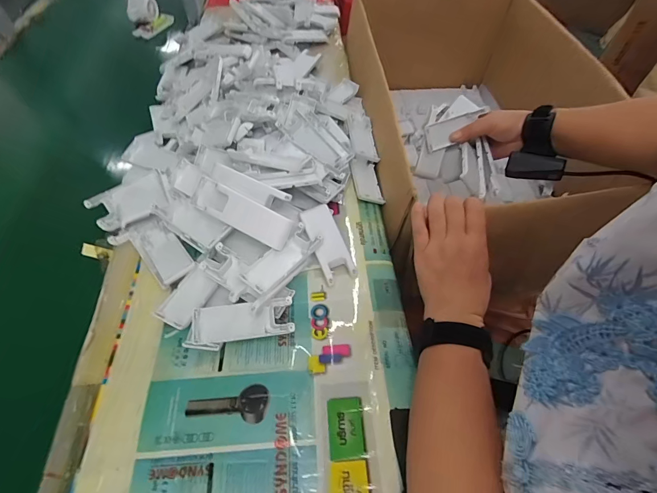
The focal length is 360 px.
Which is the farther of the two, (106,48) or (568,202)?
(106,48)

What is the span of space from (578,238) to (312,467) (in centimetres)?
41.5

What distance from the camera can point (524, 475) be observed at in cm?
23.3

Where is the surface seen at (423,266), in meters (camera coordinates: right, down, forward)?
(0.099, 0.020, 0.371)

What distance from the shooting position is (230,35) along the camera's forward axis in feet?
2.443

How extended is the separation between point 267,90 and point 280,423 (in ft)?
1.579

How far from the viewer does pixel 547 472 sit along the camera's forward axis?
0.224 m

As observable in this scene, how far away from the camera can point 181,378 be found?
0.361m

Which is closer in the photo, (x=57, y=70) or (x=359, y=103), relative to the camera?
(x=359, y=103)

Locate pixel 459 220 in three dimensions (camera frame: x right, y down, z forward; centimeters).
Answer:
(13.7, -2.7, 37.2)

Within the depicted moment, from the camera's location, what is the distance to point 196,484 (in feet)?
1.038

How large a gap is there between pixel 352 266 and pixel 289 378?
145 millimetres

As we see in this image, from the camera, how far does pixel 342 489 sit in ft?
1.017

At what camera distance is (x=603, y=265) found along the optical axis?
0.233 meters

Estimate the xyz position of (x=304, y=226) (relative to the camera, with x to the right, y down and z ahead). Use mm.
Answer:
(-29, -24, 438)

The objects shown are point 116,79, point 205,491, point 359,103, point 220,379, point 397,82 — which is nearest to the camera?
point 205,491

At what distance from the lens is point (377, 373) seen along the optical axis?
363 millimetres

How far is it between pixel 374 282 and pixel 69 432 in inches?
13.36

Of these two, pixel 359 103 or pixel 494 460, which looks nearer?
pixel 494 460

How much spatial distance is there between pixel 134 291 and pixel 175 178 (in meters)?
0.147

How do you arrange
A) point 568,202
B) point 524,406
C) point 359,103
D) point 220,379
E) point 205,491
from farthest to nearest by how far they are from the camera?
point 359,103, point 568,202, point 220,379, point 205,491, point 524,406

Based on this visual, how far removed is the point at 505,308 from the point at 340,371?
2.002 feet

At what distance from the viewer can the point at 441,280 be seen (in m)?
0.361
